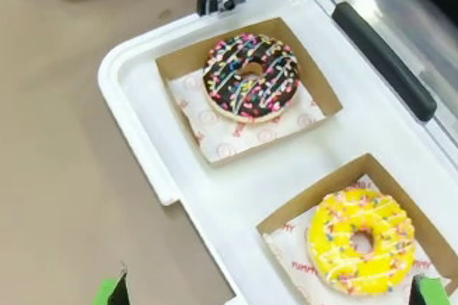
Quick one: is the sprinkled donut at (251, 72) under 0.2 metres wide? (yes/no)
yes

So how far away from us is the sprinkled donut at (251, 72) in this picture?
0.481 metres

Judging by the image, how wide do you think the yellow donut at (350, 211) is?
0.090 metres

How far is the yellow donut at (350, 211) from me, looking through this camera?
0.419 metres

